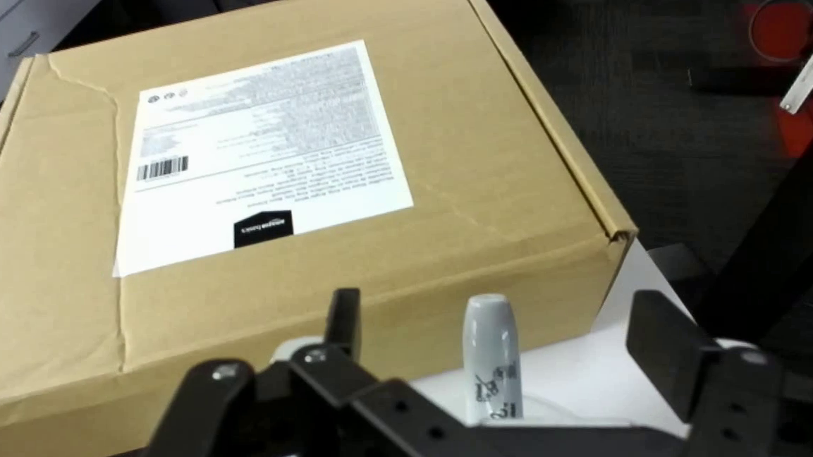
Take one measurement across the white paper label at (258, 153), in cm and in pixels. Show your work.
Physical size ≈ 13.7 cm
Opposite edges: (126, 185), (387, 122)
Size in pixels = sqrt((387 - 126)^2 + (185 - 122)^2) = 268 px
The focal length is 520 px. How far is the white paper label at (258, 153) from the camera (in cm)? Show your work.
Depth = focal length * physical size / size in pixels = 520 * 13.7 / 268 = 26.6 cm
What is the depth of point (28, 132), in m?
0.295
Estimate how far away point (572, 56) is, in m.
1.404
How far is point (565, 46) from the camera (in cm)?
143.1
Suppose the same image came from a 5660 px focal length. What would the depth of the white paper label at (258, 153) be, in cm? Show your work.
Depth = focal length * physical size / size in pixels = 5660 * 13.7 / 268 = 289.3 cm
